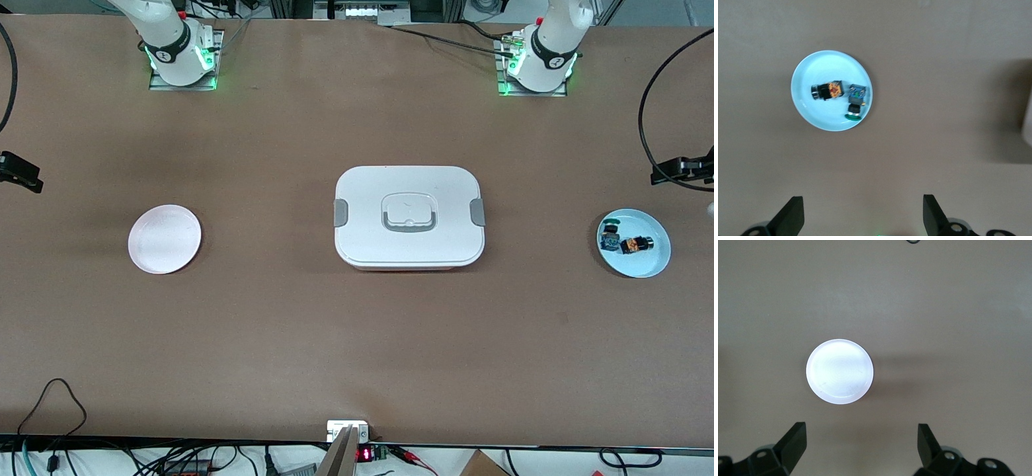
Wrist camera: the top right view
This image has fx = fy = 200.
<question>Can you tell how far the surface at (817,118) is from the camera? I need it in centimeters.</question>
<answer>49.7 cm</answer>
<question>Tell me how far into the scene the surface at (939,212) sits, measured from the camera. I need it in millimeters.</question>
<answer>120 mm</answer>
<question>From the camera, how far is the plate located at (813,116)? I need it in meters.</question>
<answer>0.495 m</answer>
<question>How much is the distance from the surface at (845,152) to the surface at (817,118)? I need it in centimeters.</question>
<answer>11.4 cm</answer>
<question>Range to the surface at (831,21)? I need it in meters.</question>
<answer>0.426 m</answer>
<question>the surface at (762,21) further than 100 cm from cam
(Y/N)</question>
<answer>N</answer>
